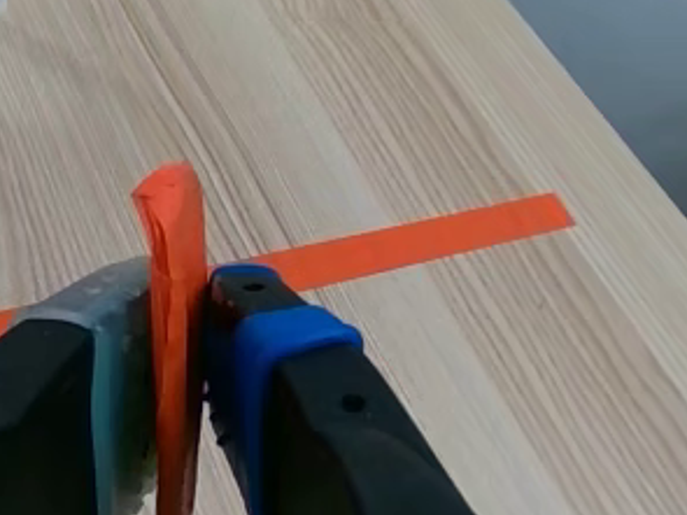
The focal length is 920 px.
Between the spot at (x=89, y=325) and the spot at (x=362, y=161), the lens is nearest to the spot at (x=89, y=325).
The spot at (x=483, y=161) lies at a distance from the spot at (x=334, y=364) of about 344 mm.
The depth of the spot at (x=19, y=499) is 84 mm.
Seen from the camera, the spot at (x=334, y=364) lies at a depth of 98 mm.
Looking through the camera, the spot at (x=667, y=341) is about 396 mm away.
